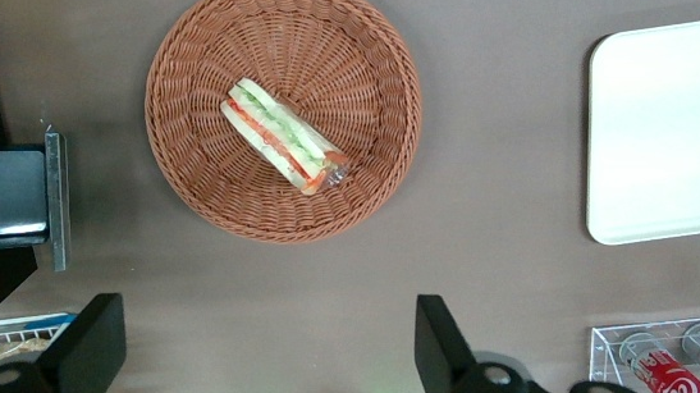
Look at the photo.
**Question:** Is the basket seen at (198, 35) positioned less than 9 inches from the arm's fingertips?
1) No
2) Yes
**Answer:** 1

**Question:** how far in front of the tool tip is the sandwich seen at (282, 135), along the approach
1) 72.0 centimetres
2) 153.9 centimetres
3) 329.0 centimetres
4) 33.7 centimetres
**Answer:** 4

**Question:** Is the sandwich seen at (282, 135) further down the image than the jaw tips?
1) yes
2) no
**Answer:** 2

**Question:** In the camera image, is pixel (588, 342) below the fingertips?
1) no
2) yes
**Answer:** 2

